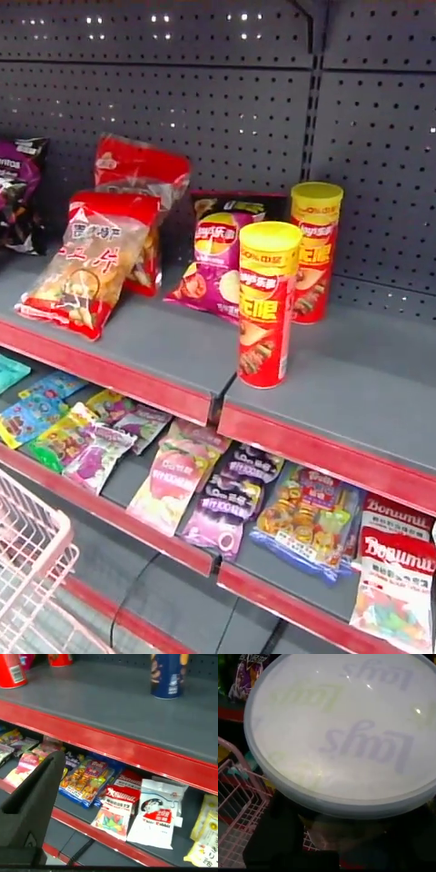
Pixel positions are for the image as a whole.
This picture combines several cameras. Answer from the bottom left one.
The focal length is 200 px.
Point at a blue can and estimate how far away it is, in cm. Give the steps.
Pixel: (167, 676)
Endpoints: (151, 676), (183, 676)
Span in the image = 183 - 151 = 32 px
Actual span: about 6.1 cm
Depth = focal length * actual span / span in the image = 200 * 6.1 / 32 = 38.1 cm
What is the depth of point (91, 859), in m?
0.975
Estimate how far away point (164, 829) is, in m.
0.617
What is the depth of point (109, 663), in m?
0.590
